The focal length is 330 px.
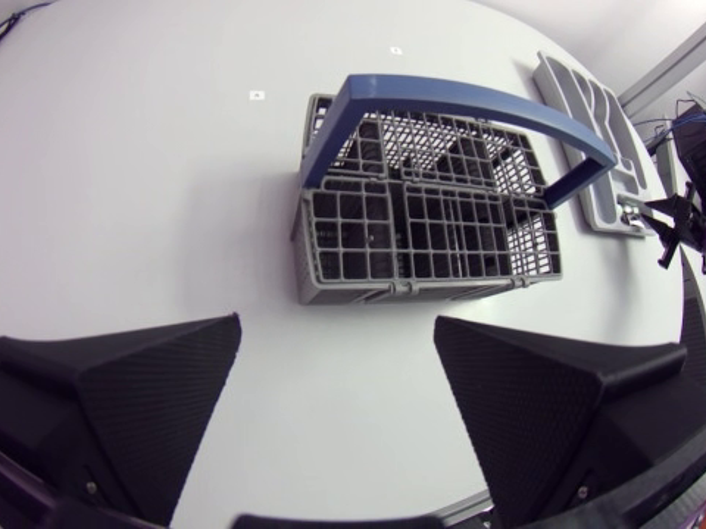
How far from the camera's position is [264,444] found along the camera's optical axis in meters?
0.27

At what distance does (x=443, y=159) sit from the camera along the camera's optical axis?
24.9 centimetres

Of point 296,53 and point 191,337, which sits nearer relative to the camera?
point 191,337

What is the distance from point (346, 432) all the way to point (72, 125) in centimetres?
48.0

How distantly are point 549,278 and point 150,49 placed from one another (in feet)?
1.82

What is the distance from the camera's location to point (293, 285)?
31.4 centimetres

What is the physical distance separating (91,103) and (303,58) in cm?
29.7

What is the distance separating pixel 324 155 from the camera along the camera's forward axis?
174mm

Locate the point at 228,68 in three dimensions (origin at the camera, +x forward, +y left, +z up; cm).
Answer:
(35.3, 15.9, 25.1)

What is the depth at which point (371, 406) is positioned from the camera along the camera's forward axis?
30.4cm

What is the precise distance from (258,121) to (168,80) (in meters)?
0.14

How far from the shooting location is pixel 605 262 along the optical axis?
44.7cm

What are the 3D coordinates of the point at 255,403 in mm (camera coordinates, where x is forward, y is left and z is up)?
(278, 88, -129)

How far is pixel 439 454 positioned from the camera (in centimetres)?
30.8

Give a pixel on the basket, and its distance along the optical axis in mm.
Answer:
[425, 221], 223 mm

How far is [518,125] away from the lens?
0.485 feet

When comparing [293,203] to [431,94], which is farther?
[293,203]
